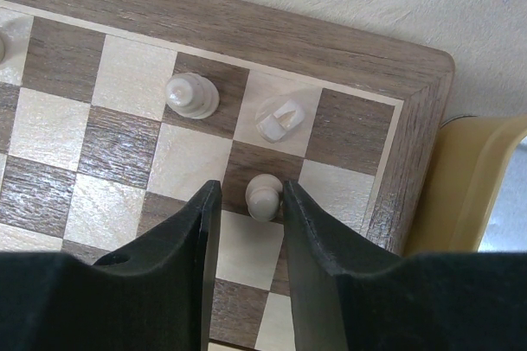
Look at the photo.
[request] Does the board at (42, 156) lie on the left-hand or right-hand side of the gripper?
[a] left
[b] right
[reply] a
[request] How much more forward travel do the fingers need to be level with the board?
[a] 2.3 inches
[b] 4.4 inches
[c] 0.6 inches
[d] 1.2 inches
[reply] c
